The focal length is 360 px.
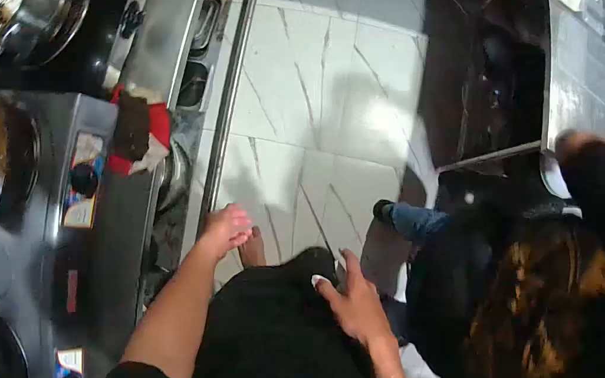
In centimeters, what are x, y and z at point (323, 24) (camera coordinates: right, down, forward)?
(10.3, -71.2, 145.8)

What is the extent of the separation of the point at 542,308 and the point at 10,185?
0.844 meters

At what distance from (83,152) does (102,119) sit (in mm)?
70

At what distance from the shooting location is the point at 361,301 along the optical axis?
507 millimetres

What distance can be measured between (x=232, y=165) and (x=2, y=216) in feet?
3.206

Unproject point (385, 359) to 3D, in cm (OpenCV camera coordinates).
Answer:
(11.6, 22.6, 44.0)

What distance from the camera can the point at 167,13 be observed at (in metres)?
0.637

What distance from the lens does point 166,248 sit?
1.259 metres

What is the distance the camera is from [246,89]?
1.452 meters

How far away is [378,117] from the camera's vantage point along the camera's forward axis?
4.801 feet

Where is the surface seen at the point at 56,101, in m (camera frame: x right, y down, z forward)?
(-0.425, -0.162, 0.518)

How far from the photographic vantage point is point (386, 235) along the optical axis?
139.6 cm

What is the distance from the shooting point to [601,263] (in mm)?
304

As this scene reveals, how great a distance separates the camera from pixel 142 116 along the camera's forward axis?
0.625 meters

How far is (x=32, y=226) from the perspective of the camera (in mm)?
510

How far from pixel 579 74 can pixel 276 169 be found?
1.132 metres
